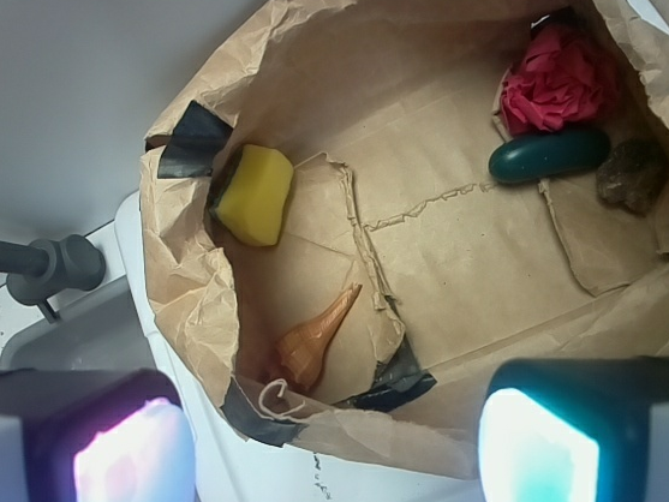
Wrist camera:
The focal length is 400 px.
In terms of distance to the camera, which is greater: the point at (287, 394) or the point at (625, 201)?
point at (625, 201)

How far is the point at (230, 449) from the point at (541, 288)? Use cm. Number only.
21.8

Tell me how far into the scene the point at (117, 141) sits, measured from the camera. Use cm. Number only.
24.4

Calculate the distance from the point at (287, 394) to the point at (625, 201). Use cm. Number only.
21.0

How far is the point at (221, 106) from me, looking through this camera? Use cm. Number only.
17.9

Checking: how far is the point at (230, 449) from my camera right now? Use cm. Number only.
25.3

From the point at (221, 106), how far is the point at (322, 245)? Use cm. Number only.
10.8

